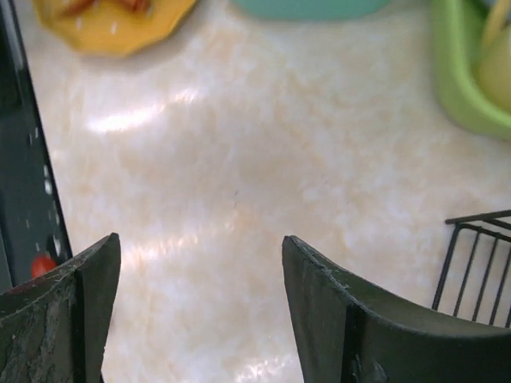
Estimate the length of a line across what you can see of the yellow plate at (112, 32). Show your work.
Actual size ~ 15.5 cm
Edges: (39, 21), (179, 21)
Size in pixels = 179 - 39 = 140 px
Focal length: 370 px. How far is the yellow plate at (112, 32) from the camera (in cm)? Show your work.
Depth = focal length * actual size / size in pixels = 370 * 15.5 / 140 = 41.0 cm
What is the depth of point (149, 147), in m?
0.388
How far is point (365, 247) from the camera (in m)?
0.352
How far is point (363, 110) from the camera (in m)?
0.372
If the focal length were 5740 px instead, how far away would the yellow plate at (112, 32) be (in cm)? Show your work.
Depth = focal length * actual size / size in pixels = 5740 * 15.5 / 140 = 635.5 cm
